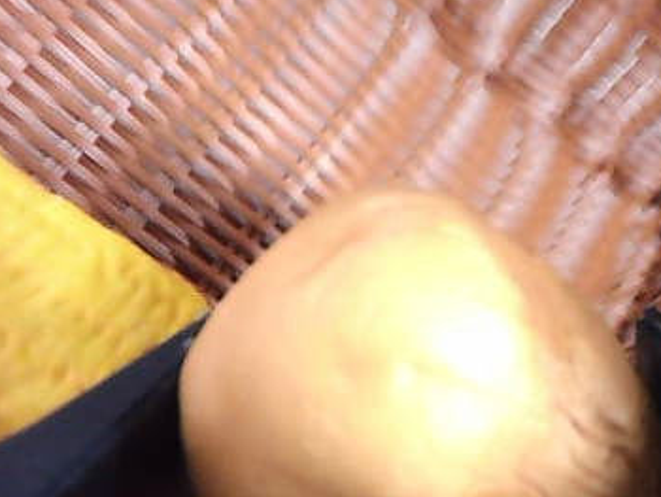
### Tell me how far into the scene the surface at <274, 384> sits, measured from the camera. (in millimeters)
about 106 millimeters

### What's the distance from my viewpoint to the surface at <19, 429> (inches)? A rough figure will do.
about 4 inches

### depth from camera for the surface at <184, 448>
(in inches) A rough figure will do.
about 5 inches

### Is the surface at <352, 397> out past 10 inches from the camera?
no

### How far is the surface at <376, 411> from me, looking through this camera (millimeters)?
about 100 millimeters

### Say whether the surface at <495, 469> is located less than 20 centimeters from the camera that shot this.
yes

